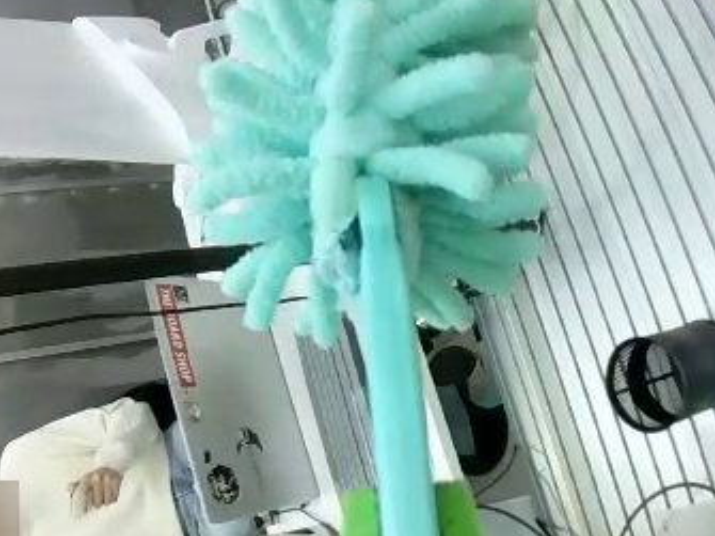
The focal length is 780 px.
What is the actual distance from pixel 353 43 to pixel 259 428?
767mm

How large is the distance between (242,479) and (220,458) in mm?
35

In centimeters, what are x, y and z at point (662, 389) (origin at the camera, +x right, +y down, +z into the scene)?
(22.4, 8.8, 53.7)

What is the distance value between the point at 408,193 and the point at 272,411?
75.7cm

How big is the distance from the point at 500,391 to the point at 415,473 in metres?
0.719

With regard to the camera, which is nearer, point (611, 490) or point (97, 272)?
point (97, 272)

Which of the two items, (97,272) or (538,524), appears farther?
(538,524)

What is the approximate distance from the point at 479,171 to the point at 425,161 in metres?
0.010

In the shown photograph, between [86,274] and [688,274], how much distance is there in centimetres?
45.2

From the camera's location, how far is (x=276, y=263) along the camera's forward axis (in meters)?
0.169

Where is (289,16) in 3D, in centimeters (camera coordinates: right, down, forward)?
(-1.5, -5.3, 15.8)

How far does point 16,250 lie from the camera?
275.5cm

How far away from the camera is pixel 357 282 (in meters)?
0.156

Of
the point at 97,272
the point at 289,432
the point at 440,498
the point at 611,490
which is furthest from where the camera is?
the point at 289,432

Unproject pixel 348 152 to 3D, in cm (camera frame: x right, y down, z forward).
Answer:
(-0.2, -2.2, 14.8)

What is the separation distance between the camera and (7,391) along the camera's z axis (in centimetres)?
251.2

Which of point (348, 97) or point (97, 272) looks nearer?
point (348, 97)

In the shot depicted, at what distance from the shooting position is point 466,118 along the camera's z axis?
152 millimetres

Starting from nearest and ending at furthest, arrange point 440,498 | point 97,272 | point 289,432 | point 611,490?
point 440,498 < point 97,272 < point 611,490 < point 289,432

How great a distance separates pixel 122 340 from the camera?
8.904 ft

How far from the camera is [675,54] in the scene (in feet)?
1.899

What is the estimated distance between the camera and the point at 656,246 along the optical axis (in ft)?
2.002

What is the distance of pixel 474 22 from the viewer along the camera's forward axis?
15.5 centimetres
